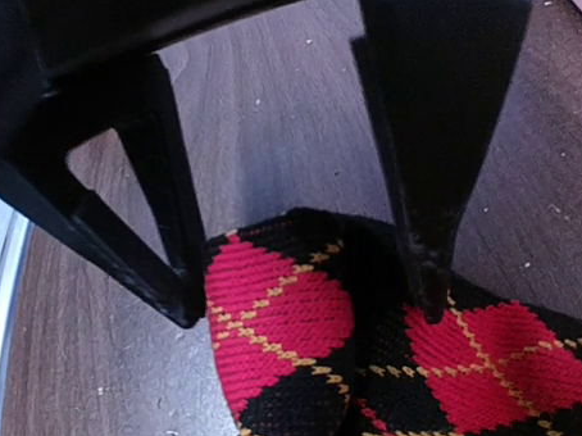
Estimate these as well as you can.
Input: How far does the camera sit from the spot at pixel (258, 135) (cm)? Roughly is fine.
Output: Approximately 18 cm
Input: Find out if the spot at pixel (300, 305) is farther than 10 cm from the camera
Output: No
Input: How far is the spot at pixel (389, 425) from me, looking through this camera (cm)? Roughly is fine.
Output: Approximately 9 cm
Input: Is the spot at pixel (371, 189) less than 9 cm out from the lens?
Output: No
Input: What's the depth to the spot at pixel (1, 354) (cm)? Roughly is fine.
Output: Approximately 15 cm
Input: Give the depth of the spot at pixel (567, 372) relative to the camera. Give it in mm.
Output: Approximately 80 mm
